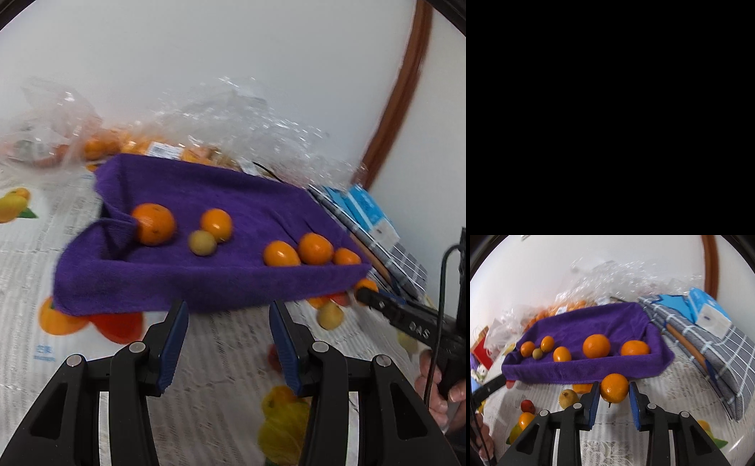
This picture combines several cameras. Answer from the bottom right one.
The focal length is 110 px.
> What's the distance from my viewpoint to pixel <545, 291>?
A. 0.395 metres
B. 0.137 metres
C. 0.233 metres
A. 0.395 metres
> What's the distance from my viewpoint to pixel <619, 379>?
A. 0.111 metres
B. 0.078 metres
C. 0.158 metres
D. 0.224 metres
A. 0.111 metres
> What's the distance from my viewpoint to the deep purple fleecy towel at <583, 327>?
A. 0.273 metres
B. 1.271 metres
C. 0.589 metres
A. 0.273 metres
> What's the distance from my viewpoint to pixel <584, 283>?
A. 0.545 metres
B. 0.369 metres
B. 0.369 metres
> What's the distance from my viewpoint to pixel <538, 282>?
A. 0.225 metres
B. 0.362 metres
B. 0.362 metres
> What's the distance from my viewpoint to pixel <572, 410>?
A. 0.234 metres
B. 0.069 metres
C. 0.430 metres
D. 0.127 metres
B. 0.069 metres
